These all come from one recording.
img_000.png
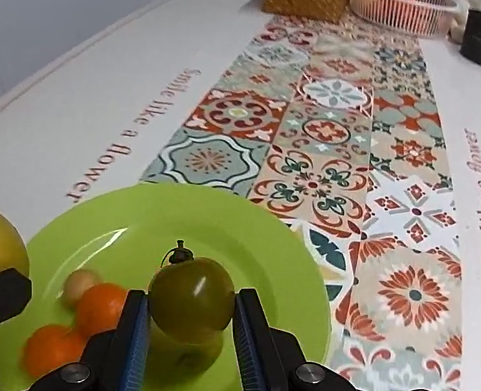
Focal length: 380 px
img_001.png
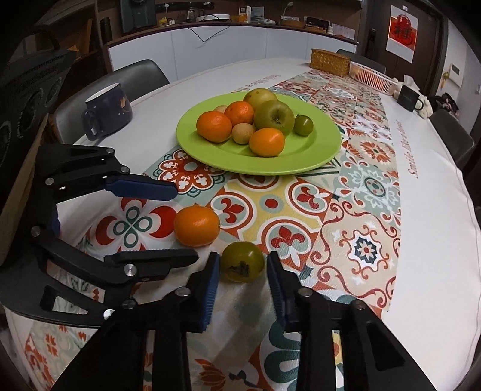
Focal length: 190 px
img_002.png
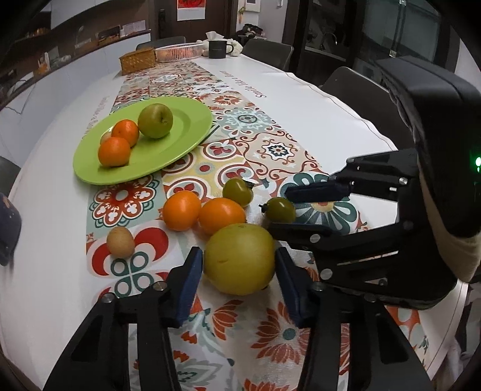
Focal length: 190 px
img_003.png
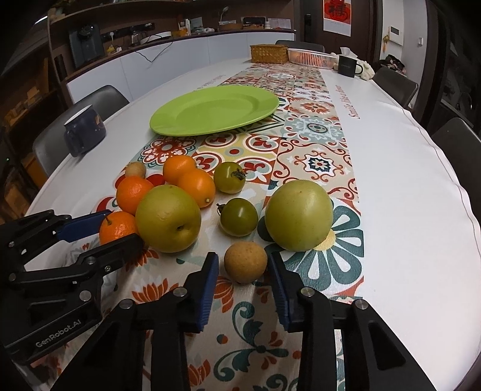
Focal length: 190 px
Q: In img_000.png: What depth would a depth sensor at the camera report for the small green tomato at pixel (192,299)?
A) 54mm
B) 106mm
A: B) 106mm
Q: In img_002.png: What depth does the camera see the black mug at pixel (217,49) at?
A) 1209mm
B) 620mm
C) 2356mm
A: B) 620mm
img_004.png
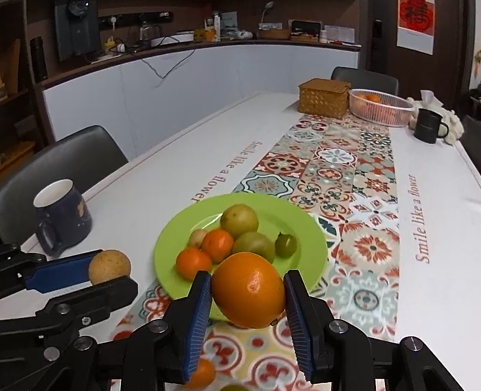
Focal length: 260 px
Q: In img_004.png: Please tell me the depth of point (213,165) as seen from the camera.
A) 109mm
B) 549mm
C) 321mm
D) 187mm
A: B) 549mm
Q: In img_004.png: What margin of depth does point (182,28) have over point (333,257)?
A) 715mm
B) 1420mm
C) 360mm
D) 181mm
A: B) 1420mm
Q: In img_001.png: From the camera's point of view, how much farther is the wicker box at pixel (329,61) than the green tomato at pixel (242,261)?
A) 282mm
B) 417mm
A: B) 417mm
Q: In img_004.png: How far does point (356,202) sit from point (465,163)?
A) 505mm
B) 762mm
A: A) 505mm
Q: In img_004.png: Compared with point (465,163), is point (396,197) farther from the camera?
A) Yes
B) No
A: B) No
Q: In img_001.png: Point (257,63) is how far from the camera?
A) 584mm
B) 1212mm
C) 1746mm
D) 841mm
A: A) 584mm
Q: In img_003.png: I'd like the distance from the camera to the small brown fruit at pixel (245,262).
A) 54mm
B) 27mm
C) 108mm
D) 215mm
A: C) 108mm
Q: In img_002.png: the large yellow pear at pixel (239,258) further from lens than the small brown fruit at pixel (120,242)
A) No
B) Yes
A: A) No
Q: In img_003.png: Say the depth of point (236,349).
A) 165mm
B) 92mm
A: B) 92mm
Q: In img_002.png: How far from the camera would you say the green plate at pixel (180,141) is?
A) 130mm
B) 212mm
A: B) 212mm
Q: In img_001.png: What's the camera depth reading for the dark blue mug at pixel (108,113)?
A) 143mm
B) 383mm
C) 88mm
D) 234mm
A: D) 234mm
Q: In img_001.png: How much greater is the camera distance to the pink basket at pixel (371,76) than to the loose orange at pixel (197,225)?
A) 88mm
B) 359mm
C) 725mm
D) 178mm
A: B) 359mm
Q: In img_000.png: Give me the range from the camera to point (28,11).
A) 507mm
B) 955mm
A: B) 955mm
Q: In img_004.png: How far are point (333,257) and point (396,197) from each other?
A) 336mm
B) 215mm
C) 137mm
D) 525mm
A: B) 215mm
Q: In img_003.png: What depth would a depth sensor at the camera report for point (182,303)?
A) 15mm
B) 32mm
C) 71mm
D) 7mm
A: C) 71mm
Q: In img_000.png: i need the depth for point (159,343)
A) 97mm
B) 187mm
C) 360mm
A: B) 187mm
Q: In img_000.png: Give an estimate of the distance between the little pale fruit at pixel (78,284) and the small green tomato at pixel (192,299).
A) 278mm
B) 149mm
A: B) 149mm
